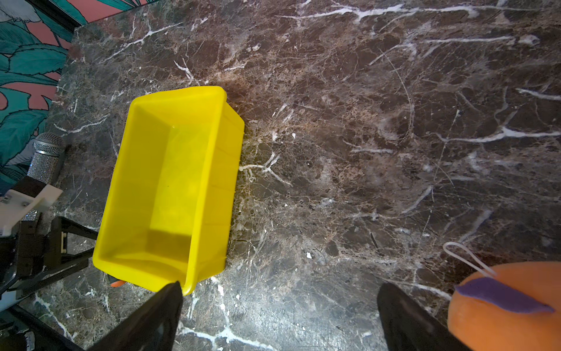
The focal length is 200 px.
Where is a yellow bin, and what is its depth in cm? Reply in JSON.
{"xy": [212, 182], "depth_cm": 23.6}
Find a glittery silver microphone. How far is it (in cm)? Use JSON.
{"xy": [45, 157], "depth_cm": 45.1}
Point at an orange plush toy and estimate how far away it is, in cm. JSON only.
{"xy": [500, 319], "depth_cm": 12.2}
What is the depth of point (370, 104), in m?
0.25
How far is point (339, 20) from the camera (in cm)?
28.9
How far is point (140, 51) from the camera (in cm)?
45.1
